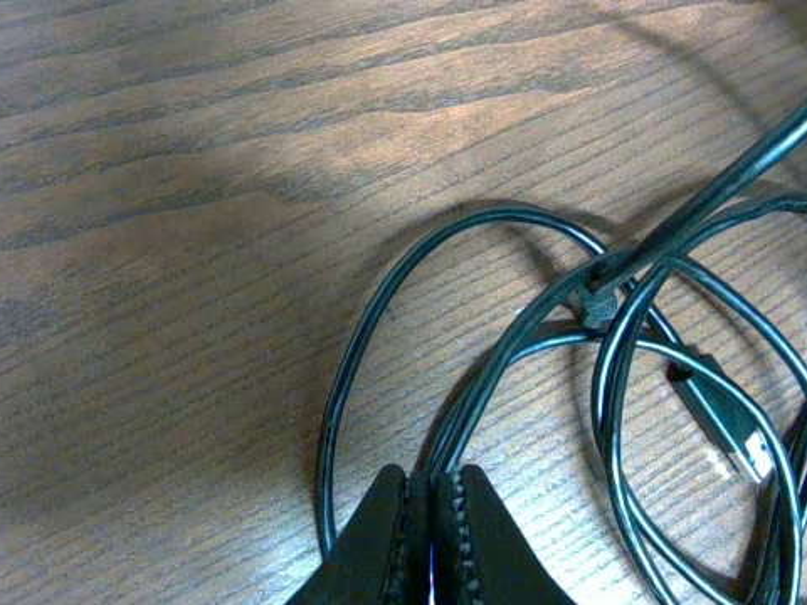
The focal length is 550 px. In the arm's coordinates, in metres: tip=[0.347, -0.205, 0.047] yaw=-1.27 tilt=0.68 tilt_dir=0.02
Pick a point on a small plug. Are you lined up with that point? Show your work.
Small plug: pixel (727, 422)
Spot straight below the gripper: (386, 465)
Error right in the image ≈ 0.101 m
Error up in the image ≈ 0.012 m
Image right, in the arm's axes = (cos(yaw), sin(yaw)) = (cos(-1.27), sin(-1.27)) = (0.296, -0.955)
Image up, in the arm's axes = (-sin(yaw), cos(yaw)) = (0.955, 0.296)
Move = error right * image right + error up * image up = 0.101 * (0.296, -0.955) + 0.012 * (0.955, 0.296) = (0.041, -0.093) m
Target = tip + move = (0.347, -0.205) + (0.041, -0.093) = (0.388, -0.298) m
Distance to move = sqrt(0.041^2 + (-0.093)^2) = 0.102 m
Lined up (within 0.02 m)? 0.102 >= 0.02, so no
